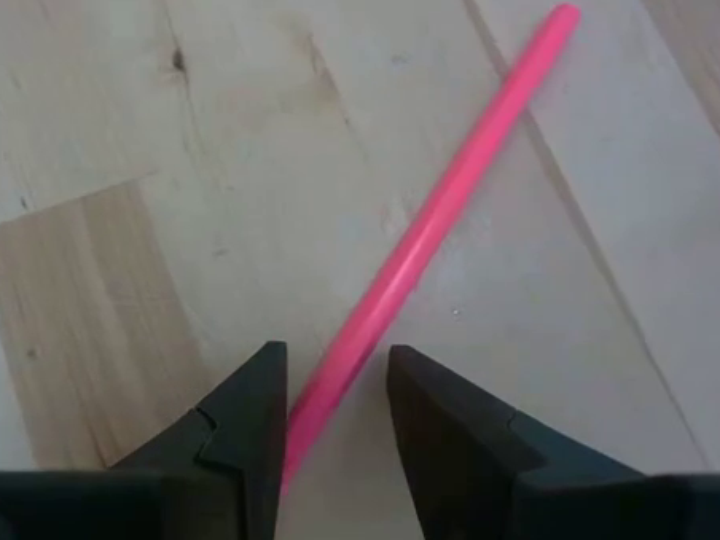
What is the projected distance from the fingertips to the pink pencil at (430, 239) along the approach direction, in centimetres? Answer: 0.5 cm
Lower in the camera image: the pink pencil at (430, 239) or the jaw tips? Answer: The jaw tips
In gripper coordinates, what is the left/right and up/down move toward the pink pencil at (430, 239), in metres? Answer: Right by 0.018 m / up by 0.026 m
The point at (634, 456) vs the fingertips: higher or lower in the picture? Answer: Lower
